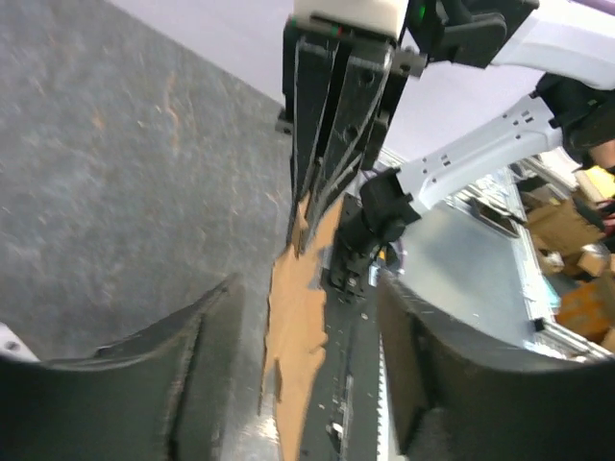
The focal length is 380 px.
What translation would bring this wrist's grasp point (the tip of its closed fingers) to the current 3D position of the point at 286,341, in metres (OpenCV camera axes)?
(-0.015, 0.051, 0.091)

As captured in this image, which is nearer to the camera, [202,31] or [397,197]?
[397,197]

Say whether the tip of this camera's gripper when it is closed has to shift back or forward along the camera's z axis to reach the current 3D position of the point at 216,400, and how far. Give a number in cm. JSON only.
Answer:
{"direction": "back", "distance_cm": 4.3}

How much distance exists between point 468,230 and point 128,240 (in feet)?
2.340

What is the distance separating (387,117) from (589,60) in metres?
0.246

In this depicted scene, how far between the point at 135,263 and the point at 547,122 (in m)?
0.504

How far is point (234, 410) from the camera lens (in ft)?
1.332

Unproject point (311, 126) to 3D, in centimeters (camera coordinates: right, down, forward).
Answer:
(-0.1, -6.0, 21.7)

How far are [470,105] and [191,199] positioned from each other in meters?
0.579

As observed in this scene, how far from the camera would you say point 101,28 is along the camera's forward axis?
1.970 ft

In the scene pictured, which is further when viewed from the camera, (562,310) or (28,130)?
(562,310)

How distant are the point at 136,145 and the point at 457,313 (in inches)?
23.53

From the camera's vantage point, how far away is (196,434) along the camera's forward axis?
0.089 meters

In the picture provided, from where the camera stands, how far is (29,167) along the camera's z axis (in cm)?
42.7

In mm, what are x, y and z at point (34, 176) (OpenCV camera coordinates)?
(-319, -63, 425)

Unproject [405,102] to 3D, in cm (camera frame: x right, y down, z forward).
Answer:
(18.7, -26.3, 76.6)

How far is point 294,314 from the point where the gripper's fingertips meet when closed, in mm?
100

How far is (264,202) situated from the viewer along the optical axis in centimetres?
58.6

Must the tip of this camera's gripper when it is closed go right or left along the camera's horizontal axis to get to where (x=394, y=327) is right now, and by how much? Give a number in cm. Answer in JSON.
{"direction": "right", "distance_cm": 2.7}

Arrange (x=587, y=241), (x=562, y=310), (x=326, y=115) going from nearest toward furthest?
(x=326, y=115) < (x=562, y=310) < (x=587, y=241)

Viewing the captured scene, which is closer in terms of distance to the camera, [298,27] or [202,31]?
[298,27]

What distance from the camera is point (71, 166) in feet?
1.486

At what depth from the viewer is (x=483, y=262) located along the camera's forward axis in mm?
824

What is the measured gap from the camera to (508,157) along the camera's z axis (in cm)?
46.4

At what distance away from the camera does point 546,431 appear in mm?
46

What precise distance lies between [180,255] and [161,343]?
1.346ft

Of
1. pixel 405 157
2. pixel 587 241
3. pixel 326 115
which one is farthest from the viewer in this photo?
pixel 587 241
